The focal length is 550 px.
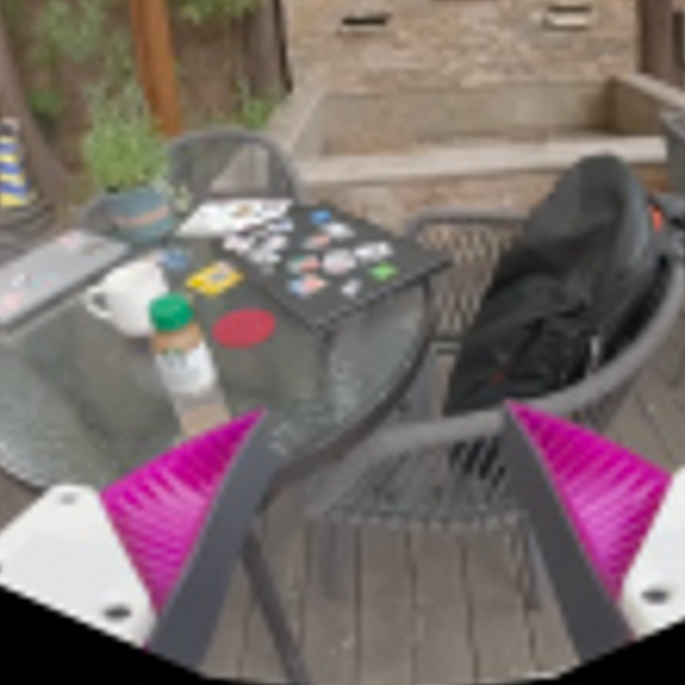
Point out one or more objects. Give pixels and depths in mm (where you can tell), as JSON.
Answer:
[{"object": "round table", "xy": [121, 351], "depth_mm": 739}, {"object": "small clear bottle", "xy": [183, 358]}, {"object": "dark metal chair", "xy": [451, 476]}]

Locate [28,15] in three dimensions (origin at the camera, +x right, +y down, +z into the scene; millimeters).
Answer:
(-2432, -2214, 2997)

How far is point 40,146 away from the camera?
3.33m

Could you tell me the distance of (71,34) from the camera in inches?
95.50

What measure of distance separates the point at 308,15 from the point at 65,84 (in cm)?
198.5

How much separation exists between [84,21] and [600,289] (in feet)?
10.00

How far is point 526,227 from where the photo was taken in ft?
2.57

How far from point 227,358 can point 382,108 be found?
128.70 inches

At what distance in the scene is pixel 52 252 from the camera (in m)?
1.00

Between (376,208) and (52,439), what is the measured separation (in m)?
1.77

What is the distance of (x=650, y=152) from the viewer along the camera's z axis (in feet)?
6.25

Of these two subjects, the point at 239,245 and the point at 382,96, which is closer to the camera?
the point at 239,245

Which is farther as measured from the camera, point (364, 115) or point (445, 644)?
point (364, 115)

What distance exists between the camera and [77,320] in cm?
81.4

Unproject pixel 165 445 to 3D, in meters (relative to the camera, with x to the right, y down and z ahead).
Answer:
(-0.195, 0.122, 0.579)

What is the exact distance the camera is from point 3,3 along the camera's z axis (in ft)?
9.59

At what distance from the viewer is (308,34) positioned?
324.0 cm
